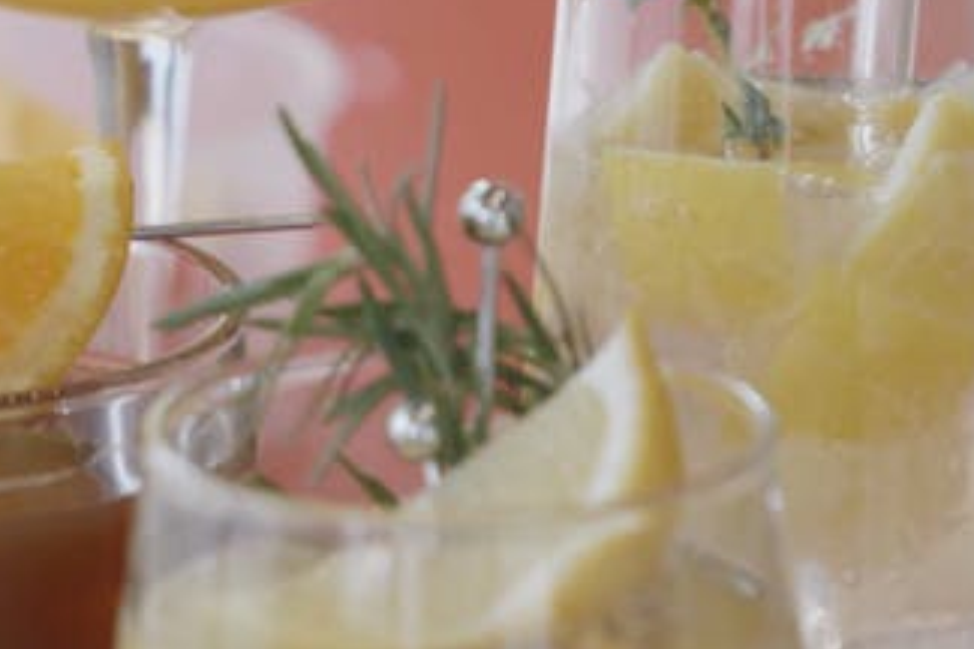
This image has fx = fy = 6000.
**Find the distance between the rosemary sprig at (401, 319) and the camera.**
63.6 centimetres

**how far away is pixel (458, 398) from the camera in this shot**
63.5 centimetres

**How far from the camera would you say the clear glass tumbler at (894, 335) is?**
67.5 centimetres

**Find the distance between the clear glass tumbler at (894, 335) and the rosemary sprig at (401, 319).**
6.7 centimetres

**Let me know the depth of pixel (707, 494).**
60.9 centimetres

